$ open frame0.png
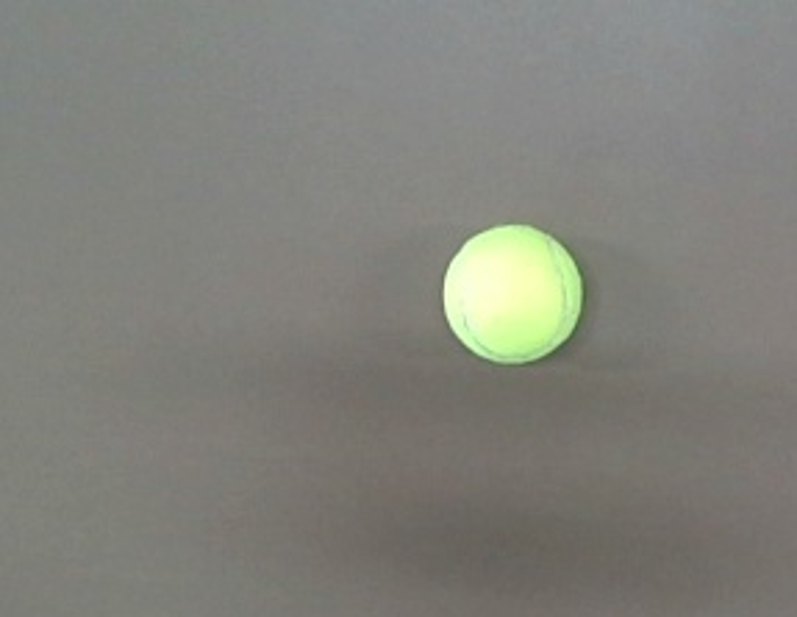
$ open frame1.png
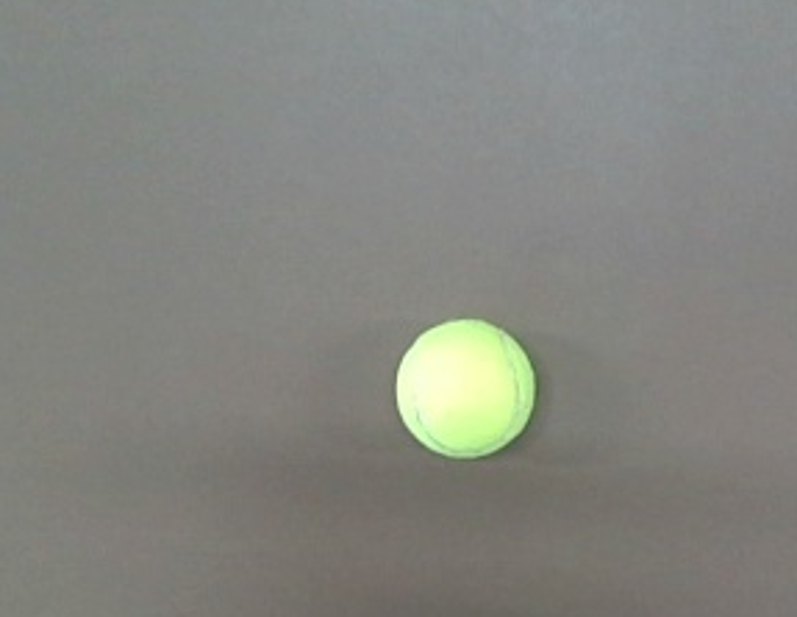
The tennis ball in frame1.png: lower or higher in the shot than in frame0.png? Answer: Lower.
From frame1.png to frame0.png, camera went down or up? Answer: Down.
